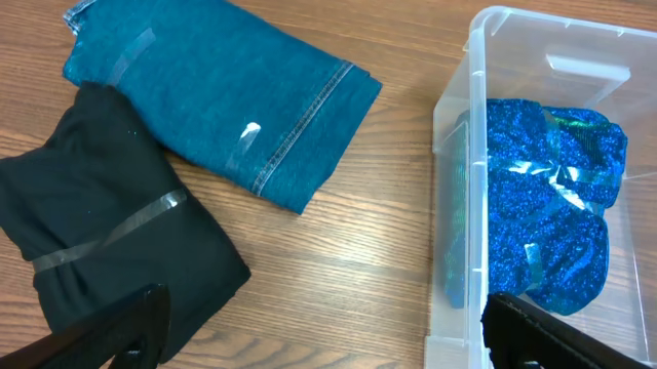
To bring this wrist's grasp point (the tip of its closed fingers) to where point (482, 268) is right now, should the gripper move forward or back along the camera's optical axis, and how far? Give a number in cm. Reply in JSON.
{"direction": "forward", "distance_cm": 13.9}

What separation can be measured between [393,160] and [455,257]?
13.3cm

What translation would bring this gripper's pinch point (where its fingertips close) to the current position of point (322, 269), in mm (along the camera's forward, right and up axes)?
(257, -6, -55)

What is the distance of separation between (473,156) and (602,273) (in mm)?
199

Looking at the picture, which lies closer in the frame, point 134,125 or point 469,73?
point 469,73

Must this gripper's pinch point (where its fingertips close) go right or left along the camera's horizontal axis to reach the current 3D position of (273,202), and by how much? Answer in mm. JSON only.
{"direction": "left", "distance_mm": 55}

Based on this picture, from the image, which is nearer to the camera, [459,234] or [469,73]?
[469,73]

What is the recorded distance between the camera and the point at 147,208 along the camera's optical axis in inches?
12.01

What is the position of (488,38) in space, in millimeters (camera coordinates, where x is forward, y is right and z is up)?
(308, 148, 137)

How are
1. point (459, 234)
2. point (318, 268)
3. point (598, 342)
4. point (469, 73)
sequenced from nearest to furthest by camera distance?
1. point (598, 342)
2. point (469, 73)
3. point (459, 234)
4. point (318, 268)

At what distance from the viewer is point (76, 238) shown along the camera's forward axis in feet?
0.973

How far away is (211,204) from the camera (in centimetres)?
36.1

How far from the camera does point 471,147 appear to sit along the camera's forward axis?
261 mm

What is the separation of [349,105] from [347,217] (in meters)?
0.125

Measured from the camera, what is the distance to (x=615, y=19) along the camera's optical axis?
480 millimetres

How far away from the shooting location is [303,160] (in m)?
0.335

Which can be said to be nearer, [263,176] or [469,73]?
[469,73]

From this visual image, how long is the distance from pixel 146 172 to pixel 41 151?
3.91 inches

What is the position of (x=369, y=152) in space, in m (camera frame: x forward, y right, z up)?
(0.393, 0.046, 0.039)

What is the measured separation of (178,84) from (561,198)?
1.305ft

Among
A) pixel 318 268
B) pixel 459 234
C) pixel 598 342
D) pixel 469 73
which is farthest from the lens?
pixel 318 268

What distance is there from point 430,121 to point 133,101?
330 mm

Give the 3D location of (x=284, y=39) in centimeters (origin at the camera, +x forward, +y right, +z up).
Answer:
(37.4, -5.0, 16.4)

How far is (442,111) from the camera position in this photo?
0.379 m

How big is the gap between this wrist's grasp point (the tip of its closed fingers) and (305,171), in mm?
244

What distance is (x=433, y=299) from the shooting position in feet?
1.156

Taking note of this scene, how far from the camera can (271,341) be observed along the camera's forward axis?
1.079 feet
